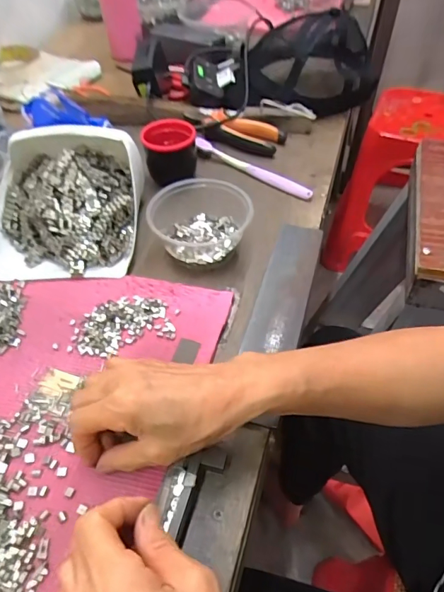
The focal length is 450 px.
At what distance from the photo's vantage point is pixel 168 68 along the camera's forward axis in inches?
29.07

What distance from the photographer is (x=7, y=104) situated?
718 millimetres

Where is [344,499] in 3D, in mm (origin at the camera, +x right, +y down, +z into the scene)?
(258, 429, 906)

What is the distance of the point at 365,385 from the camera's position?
30.7 cm

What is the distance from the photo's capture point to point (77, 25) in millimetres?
969

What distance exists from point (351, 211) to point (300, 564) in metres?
0.985

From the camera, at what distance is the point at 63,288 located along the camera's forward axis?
451mm

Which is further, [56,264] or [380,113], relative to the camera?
[380,113]

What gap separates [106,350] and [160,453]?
135 millimetres

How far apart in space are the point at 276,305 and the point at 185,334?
0.305 feet

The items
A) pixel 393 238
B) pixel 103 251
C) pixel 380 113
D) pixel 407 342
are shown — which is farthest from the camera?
pixel 380 113

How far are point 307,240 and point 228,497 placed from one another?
0.286 metres

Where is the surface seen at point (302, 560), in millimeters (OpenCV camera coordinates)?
(166, 543, 878)

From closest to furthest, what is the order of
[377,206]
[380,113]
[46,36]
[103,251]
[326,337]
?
[103,251] < [326,337] < [46,36] < [380,113] < [377,206]

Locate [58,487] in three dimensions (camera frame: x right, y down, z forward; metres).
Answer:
(-0.118, 0.139, 0.316)

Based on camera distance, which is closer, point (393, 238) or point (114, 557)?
point (114, 557)

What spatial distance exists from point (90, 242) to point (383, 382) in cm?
31.8

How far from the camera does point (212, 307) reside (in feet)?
1.410

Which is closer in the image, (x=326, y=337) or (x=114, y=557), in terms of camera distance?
(x=114, y=557)

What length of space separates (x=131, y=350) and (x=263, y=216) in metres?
0.236

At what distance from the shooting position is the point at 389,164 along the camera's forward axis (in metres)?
1.221

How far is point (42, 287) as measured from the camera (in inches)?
17.76

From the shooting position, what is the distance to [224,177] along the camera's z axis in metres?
0.600
